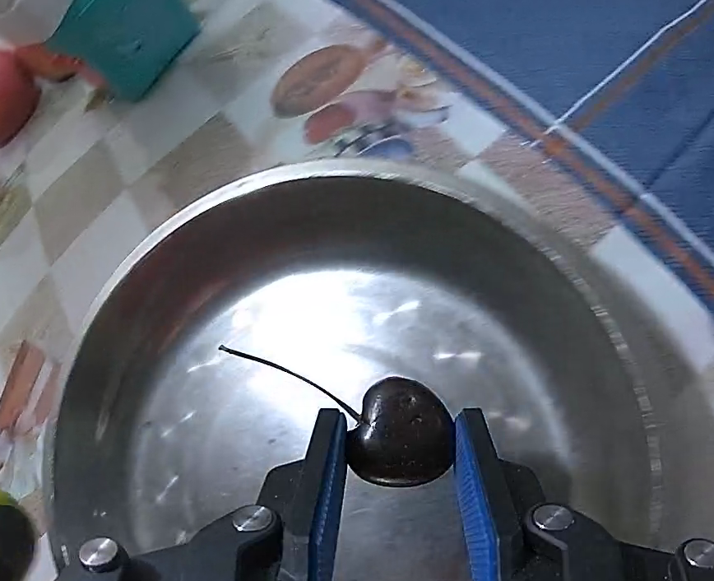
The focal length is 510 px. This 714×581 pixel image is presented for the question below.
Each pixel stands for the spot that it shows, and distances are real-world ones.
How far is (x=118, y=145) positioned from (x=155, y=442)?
17.8 cm

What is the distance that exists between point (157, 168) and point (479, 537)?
24.4cm

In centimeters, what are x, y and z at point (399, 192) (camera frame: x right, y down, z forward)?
(1.5, -3.4, 17.4)

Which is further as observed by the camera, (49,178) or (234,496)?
(49,178)

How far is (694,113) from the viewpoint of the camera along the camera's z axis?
180mm

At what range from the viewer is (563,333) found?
0.503 ft

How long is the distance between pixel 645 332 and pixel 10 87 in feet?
1.43

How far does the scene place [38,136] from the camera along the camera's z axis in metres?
0.31

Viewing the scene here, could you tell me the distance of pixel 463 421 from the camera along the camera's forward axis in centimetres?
11.4

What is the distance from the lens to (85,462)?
0.19m

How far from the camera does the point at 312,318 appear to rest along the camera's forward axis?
0.20 m

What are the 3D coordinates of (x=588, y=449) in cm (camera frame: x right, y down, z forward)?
(7.6, 5.3, 14.8)

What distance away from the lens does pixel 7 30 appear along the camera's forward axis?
192 millimetres

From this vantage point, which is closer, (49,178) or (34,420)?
(34,420)

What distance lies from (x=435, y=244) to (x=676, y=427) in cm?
11.1

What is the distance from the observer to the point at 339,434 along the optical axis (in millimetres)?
112

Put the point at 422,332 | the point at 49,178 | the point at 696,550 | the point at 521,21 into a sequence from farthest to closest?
the point at 49,178 > the point at 521,21 > the point at 422,332 > the point at 696,550

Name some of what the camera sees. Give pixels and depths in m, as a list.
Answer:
- dark cherry (398,443): 0.115 m
